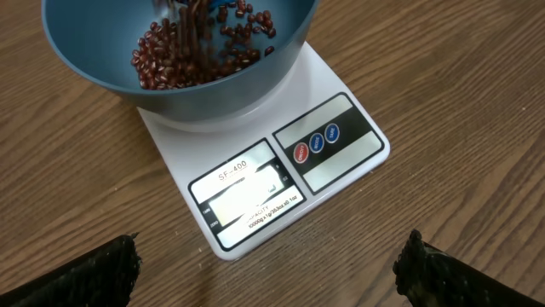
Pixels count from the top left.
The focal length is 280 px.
Work out how far the gripper fingertips are from the button located at (301, 148). I need it in cm. Tell me briefly.
Answer:
It's 12.0 centimetres.
What about the scale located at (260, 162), within 8 centimetres of the jaw tips? Yes or no?
Answer:
No.
